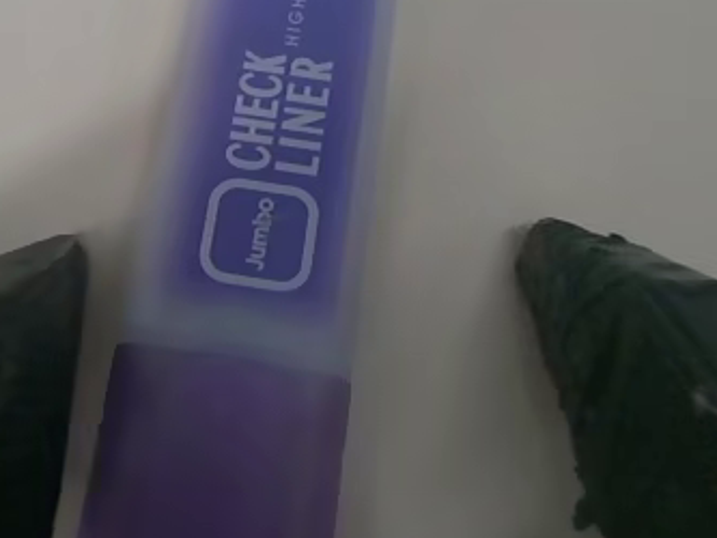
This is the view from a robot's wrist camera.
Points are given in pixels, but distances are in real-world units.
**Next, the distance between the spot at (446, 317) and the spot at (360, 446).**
approx 0.018 meters

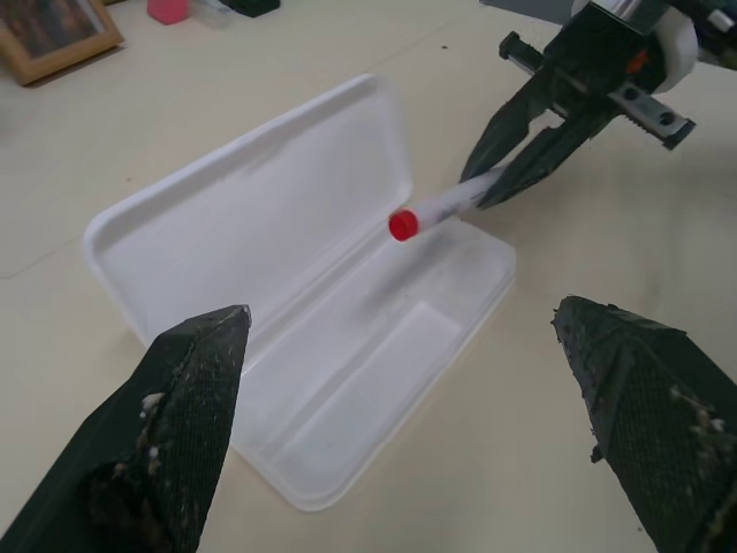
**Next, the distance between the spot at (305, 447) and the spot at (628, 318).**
approx 0.167 meters

